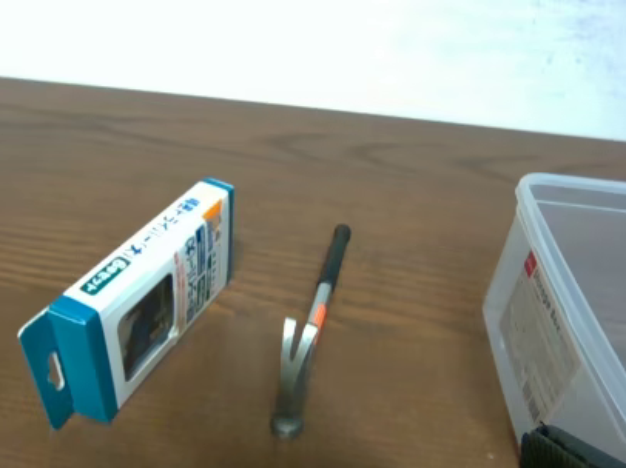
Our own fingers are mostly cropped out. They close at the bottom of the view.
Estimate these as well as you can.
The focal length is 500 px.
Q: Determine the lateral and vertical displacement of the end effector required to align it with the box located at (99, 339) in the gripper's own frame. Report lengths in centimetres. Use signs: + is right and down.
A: -7.7, 5.2
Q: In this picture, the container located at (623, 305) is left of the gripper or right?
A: right
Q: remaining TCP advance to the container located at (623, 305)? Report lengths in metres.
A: 0.221
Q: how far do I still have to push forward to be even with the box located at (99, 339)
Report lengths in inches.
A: 4.7
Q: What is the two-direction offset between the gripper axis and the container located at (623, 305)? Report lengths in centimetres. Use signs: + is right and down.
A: 23.6, 9.1
